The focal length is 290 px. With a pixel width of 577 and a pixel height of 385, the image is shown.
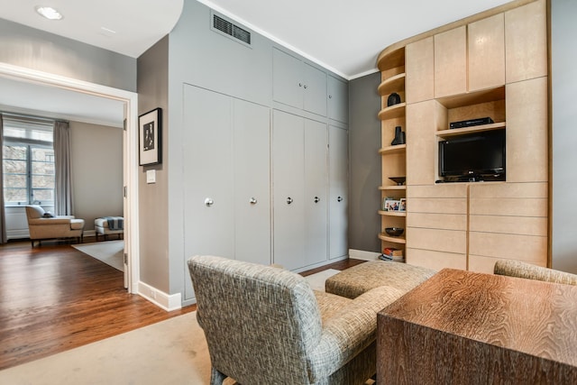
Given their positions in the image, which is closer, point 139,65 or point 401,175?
point 139,65

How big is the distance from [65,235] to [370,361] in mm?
6611

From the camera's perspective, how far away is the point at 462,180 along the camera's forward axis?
3.22 m

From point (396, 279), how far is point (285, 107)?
7.91 ft

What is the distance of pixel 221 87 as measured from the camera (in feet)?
9.68

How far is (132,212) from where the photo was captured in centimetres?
296

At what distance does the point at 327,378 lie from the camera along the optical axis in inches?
43.1

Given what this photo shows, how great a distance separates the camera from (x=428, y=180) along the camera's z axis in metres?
3.37

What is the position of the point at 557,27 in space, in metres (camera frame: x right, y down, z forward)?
(2.44, -1.50, 2.65)

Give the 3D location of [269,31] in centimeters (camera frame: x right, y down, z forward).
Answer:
(-22, -185, 335)

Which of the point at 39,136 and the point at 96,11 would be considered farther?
the point at 39,136

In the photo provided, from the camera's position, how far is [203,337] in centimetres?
209

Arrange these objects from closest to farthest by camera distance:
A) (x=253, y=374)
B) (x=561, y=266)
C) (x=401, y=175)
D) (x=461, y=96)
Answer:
1. (x=253, y=374)
2. (x=561, y=266)
3. (x=461, y=96)
4. (x=401, y=175)

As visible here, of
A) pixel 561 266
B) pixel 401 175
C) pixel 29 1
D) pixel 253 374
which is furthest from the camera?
pixel 401 175

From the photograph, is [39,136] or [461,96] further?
[39,136]

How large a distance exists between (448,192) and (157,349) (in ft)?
10.2

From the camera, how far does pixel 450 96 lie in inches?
127

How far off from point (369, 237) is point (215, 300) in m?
3.57

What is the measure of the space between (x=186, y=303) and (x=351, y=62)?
371 cm

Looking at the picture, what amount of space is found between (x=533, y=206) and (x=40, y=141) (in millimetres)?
8943

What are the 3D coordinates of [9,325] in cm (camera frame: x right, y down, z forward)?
(-219, 105, 229)

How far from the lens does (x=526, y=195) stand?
2.80 metres

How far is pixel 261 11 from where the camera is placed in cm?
296
